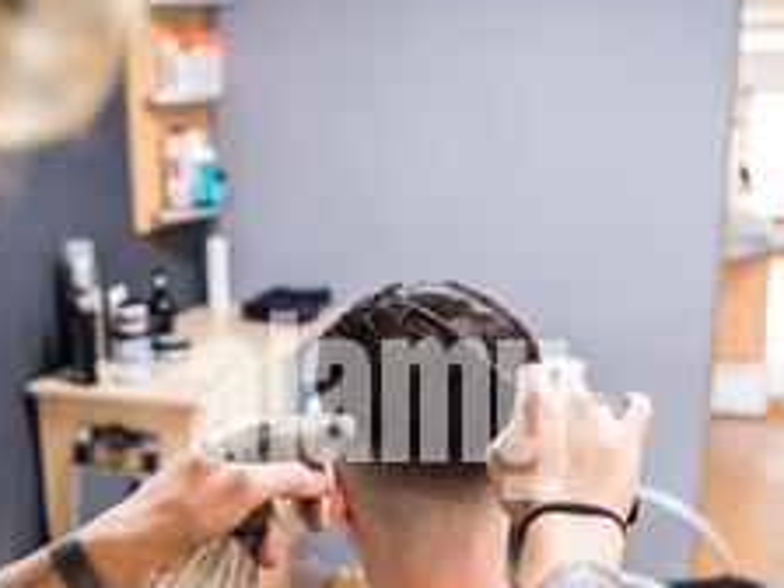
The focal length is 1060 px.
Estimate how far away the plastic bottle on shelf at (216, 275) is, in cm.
288.9
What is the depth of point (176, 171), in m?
2.732
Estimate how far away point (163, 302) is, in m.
2.612
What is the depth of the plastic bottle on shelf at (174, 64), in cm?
267.6
